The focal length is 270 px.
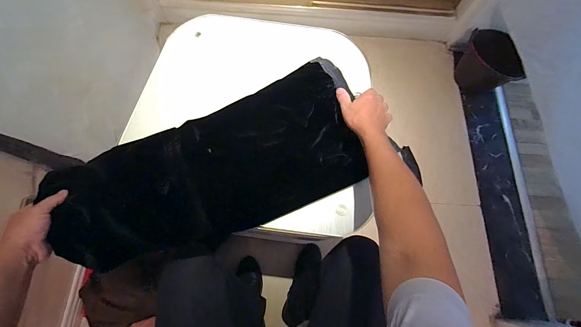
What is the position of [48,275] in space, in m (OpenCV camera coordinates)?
(-0.753, 0.349, 0.827)

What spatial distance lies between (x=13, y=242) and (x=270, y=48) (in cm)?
67.5

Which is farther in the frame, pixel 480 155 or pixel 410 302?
pixel 480 155

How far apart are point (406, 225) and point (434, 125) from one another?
1189mm

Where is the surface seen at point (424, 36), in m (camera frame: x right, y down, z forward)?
(0.768, -0.730, 1.524)

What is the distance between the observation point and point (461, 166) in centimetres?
127.0

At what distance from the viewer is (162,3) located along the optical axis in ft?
4.547

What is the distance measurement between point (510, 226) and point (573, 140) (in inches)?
17.68

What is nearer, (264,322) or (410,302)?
(410,302)

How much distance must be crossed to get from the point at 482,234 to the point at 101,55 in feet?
5.714

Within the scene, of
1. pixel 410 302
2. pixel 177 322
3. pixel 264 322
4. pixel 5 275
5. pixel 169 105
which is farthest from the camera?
pixel 264 322

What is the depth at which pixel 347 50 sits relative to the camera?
27.72 inches

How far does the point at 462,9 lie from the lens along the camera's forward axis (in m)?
1.364

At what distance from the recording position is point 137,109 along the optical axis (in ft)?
2.144

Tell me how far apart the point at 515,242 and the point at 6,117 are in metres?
1.876

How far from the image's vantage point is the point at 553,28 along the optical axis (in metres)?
1.012

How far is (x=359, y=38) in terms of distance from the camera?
140.6cm

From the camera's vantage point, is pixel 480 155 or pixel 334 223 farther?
pixel 480 155

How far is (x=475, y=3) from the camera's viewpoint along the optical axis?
129.2cm

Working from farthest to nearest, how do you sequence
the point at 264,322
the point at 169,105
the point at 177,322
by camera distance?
the point at 264,322 > the point at 169,105 > the point at 177,322

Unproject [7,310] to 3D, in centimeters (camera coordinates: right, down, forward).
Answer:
(-41.6, 21.6, 39.2)

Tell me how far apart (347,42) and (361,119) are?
0.302 meters

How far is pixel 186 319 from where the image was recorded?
0.593 meters
